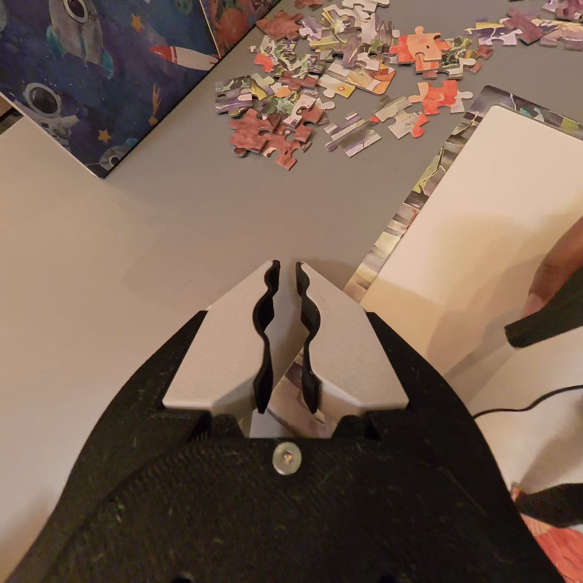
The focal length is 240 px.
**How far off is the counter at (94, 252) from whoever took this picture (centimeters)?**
17.5 centimeters

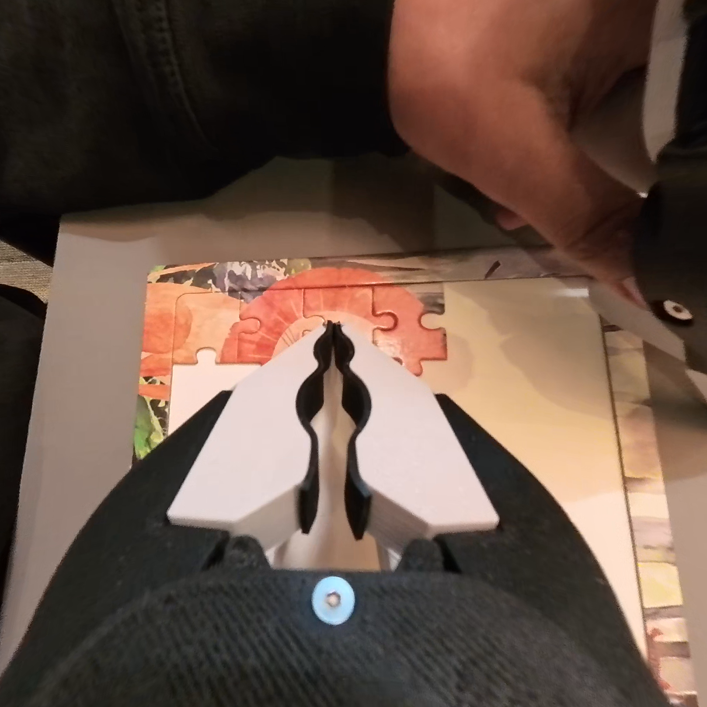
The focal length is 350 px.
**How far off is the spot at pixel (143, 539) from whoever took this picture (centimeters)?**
5.9 centimeters

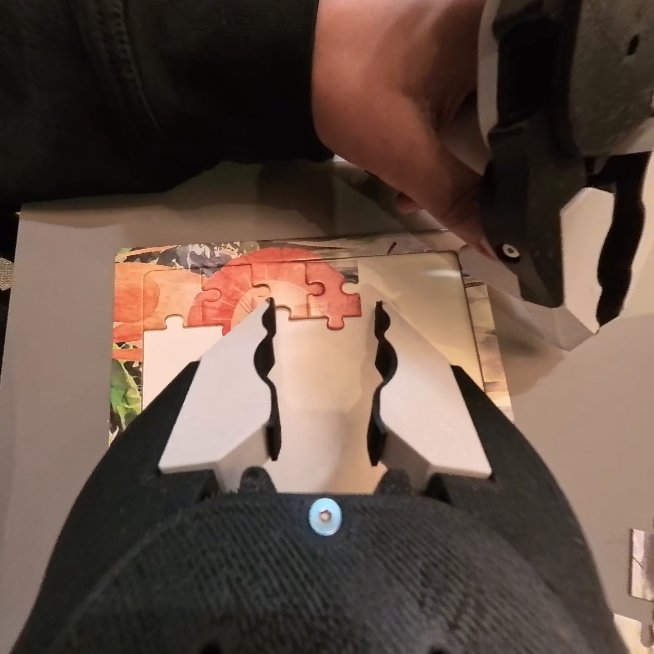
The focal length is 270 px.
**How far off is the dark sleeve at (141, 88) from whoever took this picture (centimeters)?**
11.8 centimeters

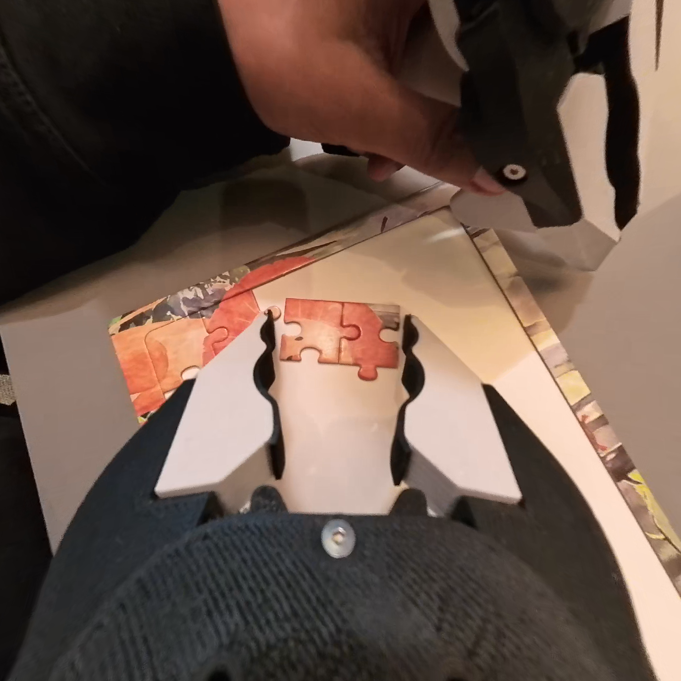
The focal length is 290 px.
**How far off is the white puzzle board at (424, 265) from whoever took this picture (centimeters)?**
16.1 centimeters

